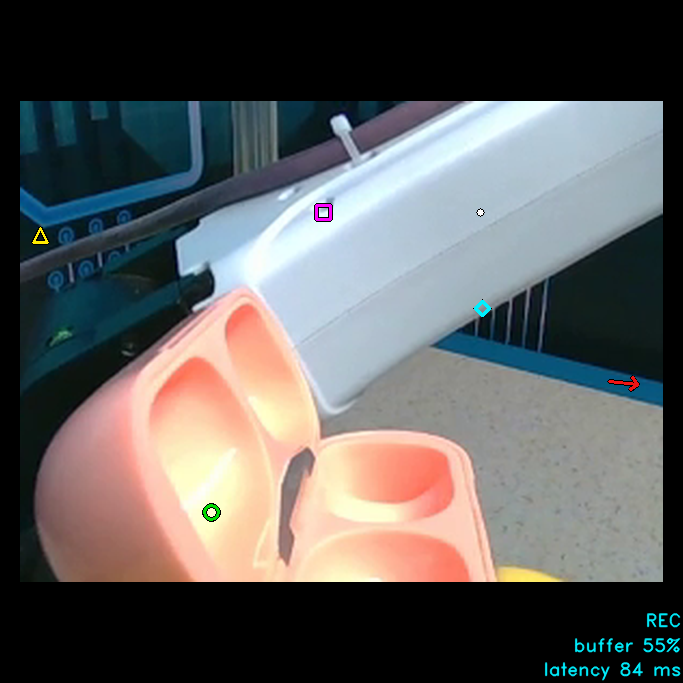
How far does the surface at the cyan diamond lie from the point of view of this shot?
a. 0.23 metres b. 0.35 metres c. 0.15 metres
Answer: a. 0.23 metres
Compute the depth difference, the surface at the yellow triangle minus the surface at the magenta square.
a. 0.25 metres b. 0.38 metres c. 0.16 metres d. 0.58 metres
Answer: d. 0.58 metres
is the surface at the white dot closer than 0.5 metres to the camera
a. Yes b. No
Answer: a. Yes
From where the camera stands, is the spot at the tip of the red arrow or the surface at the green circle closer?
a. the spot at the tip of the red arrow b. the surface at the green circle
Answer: b. the surface at the green circle
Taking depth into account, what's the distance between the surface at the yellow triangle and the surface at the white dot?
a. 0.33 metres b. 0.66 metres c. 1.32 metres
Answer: b. 0.66 metres
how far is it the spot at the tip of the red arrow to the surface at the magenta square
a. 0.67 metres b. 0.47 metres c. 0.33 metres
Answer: a. 0.67 metres
